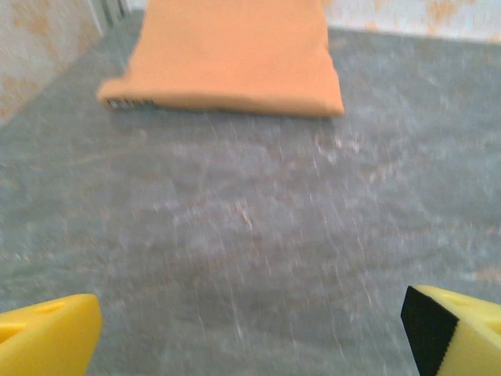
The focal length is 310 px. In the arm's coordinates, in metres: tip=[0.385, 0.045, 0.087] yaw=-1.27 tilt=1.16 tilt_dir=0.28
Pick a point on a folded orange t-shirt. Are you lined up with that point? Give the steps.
Folded orange t-shirt: pixel (231, 59)
Spot straight below the gripper: (246, 359)
Error right in the image ≈ -0.016 m
Error up in the image ≈ 0.238 m
Image right, in the arm's axes = (cos(yaw), sin(yaw)) = (cos(-1.27), sin(-1.27)) = (0.296, -0.955)
Image up, in the arm's axes = (-sin(yaw), cos(yaw)) = (0.955, 0.296)
Move = error right × image right + error up × image up = -0.016 × (0.296, -0.955) + 0.238 × (0.955, 0.296) = (0.223, 0.086) m
Goal = tip + move = (0.385, 0.045) + (0.223, 0.086) = (0.608, 0.131) m
Distance to move = √(0.223² + 0.086²) = 0.239 m
Lined up (within 0.02 m)? 0.239 ≥ 0.02, so no
